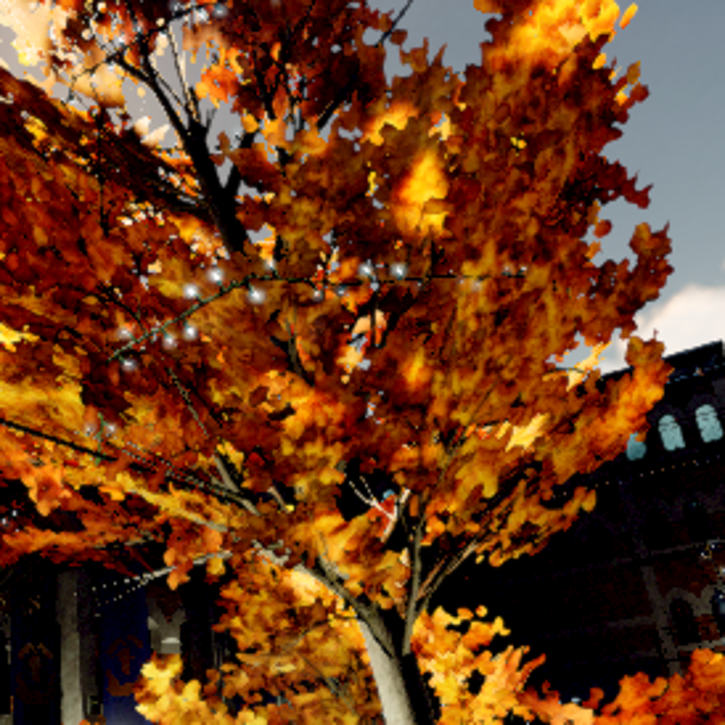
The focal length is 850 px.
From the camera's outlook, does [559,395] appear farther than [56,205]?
Yes

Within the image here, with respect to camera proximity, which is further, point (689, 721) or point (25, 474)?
point (25, 474)

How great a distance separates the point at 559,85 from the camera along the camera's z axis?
14.5 ft

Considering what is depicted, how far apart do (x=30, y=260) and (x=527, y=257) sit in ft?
7.33

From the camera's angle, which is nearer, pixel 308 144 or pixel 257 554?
pixel 308 144

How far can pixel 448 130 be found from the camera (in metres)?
4.79

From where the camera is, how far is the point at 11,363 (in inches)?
170

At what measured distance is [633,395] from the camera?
4.77 meters

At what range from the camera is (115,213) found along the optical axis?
5035 mm

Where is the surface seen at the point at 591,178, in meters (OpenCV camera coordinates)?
(1.09, -0.87, 4.41)

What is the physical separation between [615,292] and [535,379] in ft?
2.95

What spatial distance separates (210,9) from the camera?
16.9 feet

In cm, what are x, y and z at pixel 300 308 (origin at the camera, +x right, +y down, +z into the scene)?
(-34, -27, 451)

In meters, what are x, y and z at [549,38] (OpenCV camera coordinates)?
(0.85, -1.51, 4.31)

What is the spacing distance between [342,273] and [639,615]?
21.2 meters

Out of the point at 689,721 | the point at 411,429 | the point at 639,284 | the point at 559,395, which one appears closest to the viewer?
the point at 689,721

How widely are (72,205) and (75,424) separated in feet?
5.17

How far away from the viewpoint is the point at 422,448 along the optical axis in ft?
13.8

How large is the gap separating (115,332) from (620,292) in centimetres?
282

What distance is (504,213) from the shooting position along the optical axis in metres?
3.96

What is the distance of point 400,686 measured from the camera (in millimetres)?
4605

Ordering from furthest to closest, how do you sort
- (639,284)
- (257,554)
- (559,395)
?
(257,554) > (639,284) > (559,395)

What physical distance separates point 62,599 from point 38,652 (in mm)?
907
